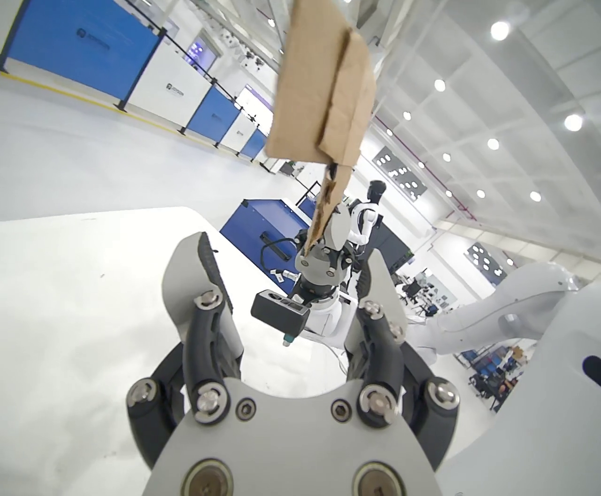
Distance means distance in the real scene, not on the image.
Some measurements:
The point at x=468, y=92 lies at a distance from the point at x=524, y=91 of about 1.08 metres.
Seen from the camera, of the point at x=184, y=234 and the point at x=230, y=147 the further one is the point at x=230, y=147.
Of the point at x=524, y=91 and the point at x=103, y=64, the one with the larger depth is the point at x=524, y=91.
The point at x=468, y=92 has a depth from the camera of 4.47 metres.
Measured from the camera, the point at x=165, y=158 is 2.66 metres away.
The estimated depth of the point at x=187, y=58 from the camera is 3.06 metres.
